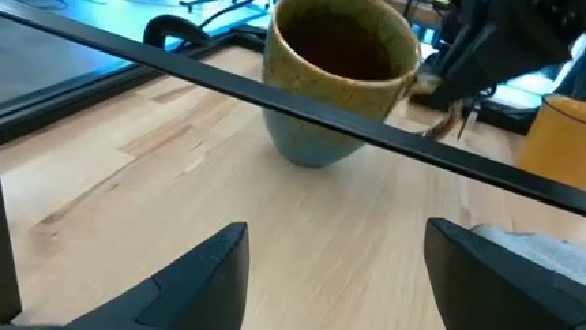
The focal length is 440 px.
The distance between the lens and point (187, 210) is 0.345 meters.
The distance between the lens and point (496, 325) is 0.075 meters.
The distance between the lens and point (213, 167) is 0.408 meters.
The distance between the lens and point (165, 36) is 0.679 meters.
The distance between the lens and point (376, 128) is 0.108 meters.
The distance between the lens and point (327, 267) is 0.321 meters.
